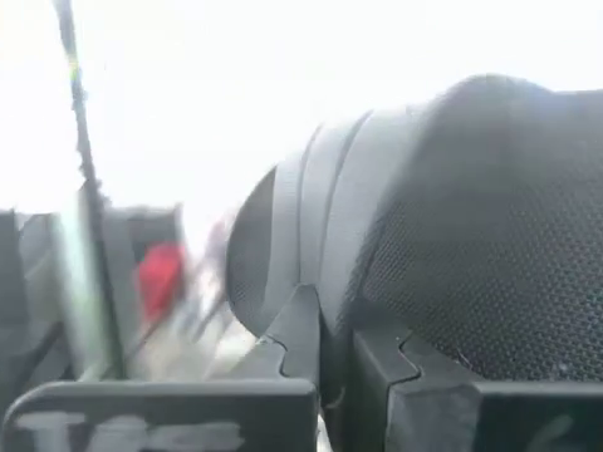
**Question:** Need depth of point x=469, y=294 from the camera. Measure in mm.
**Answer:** 129 millimetres.

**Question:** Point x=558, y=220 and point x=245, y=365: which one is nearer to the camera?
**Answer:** Point x=245, y=365.

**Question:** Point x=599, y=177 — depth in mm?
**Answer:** 124 millimetres.

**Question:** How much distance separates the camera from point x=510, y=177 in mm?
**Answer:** 132 millimetres.

